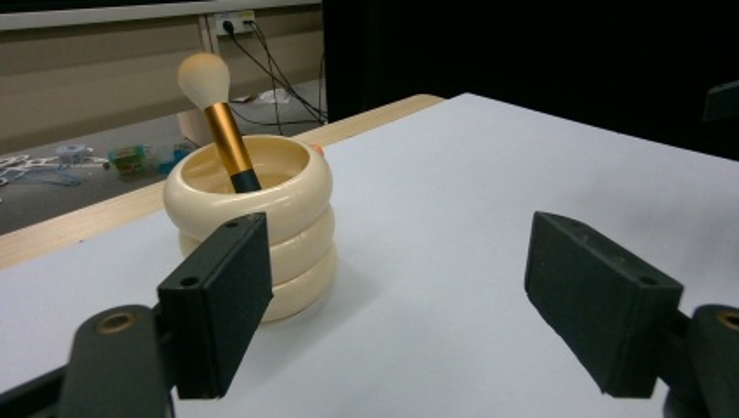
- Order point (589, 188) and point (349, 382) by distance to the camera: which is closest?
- point (349, 382)
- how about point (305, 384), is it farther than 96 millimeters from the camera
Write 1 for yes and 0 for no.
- 1
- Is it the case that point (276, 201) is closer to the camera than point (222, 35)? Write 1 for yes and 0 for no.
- 1
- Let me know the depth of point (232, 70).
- approximately 1565 millimeters
